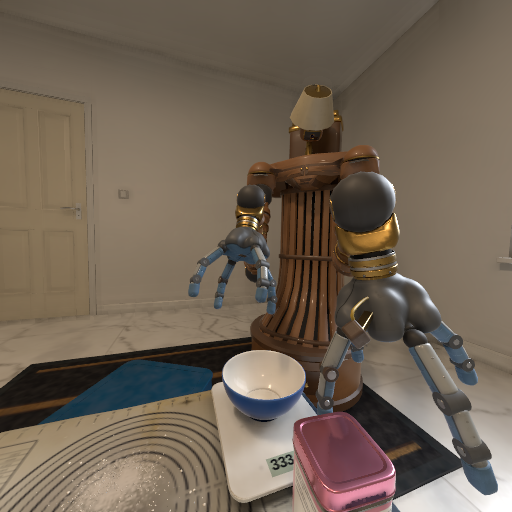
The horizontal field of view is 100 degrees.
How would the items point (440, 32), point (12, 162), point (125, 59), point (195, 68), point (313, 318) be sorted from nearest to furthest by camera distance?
point (313, 318) → point (440, 32) → point (12, 162) → point (125, 59) → point (195, 68)

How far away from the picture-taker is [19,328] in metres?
1.760

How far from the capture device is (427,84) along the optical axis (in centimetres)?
170.0

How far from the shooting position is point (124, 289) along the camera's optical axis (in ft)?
7.149

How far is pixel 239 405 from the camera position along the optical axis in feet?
1.088

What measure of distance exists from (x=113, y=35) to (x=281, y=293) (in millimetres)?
2749

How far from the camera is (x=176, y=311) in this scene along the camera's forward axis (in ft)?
7.436

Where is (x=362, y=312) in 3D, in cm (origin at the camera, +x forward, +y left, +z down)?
(27.4, -13.6, 7.2)

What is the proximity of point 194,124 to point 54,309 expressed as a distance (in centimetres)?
228.5

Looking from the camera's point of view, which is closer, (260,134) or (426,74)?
(426,74)

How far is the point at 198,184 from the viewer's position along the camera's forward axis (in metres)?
2.340

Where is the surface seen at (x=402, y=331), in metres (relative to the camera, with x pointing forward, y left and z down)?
(0.247, -0.169, 0.087)

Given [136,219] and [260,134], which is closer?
[136,219]

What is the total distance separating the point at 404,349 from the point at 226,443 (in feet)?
5.532

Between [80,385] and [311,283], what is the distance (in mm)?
1292

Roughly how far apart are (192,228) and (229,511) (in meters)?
2.280

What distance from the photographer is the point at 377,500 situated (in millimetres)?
183

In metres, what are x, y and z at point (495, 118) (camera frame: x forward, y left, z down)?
(1.328, -1.483, -0.851)

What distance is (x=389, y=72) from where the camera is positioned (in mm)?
2015

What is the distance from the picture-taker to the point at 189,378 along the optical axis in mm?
680

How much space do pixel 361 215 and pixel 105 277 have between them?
2.475 metres

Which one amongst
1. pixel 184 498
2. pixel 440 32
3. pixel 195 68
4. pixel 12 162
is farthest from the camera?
pixel 195 68

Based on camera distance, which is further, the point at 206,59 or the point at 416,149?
the point at 206,59
